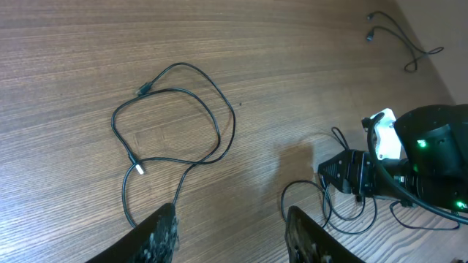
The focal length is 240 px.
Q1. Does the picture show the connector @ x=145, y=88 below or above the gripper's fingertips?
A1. Above.

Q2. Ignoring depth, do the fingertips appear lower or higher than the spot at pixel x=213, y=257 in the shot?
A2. Higher.

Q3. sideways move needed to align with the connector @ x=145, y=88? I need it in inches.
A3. 5 inches left.

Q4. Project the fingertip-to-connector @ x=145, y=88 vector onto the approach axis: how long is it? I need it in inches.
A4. About 11 inches.

